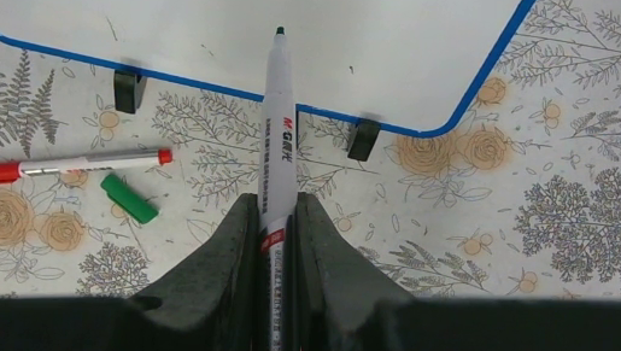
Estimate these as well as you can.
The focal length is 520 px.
**Question:** How far apart are the spot at pixel (x=482, y=19) and the spot at pixel (x=435, y=64) in real space, point to point? Measure in mm.
**Answer:** 36 mm

**Question:** camera to the spot at pixel (x=103, y=267) distance pls
Measure in mm.
**Answer:** 351 mm

**Question:** Next: the spot at pixel (x=482, y=19) or the spot at pixel (x=382, y=258), which is closer to the camera?
**Answer:** The spot at pixel (x=482, y=19)

**Question:** which is nearer, the spot at pixel (x=88, y=186) or the spot at pixel (x=435, y=64)
**Answer:** The spot at pixel (x=435, y=64)

**Question:** How much distance separates the camera from the spot at pixel (x=333, y=109)? Measure in mm.
**Answer:** 322 mm

**Question:** Can you estimate how far the spot at pixel (x=382, y=258) is from the spot at pixel (x=88, y=186)? Measure in mm.
**Answer:** 205 mm

**Question:** In this picture, how far from the camera is the spot at pixel (x=162, y=62)? Measure in mm.
**Answer:** 307 mm

**Question:** I'd like to know the distance between the spot at pixel (x=333, y=109) and the spot at pixel (x=162, y=62). Measure in mm.
**Answer:** 108 mm

